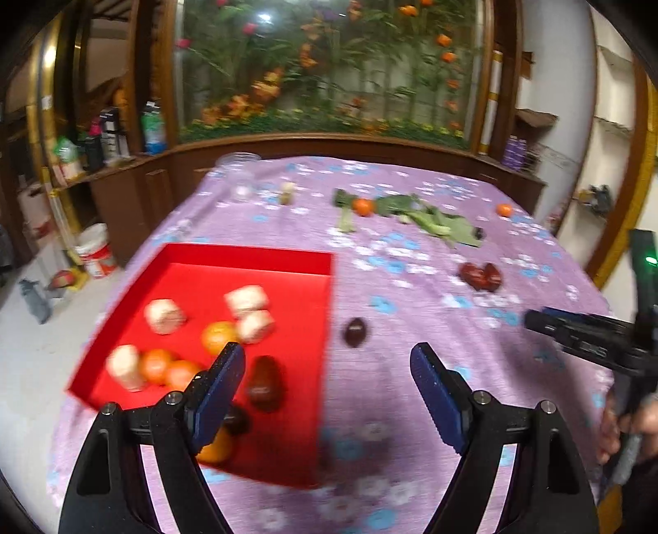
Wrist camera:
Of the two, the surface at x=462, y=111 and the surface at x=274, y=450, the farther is the surface at x=462, y=111.
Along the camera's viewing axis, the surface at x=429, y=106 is 1.146 meters out.
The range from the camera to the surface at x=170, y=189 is 1.212 meters.
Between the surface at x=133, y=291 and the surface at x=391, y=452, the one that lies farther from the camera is the surface at x=133, y=291.
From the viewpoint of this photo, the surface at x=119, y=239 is 1.217 meters away.
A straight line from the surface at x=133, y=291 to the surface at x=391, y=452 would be 0.308 meters long.
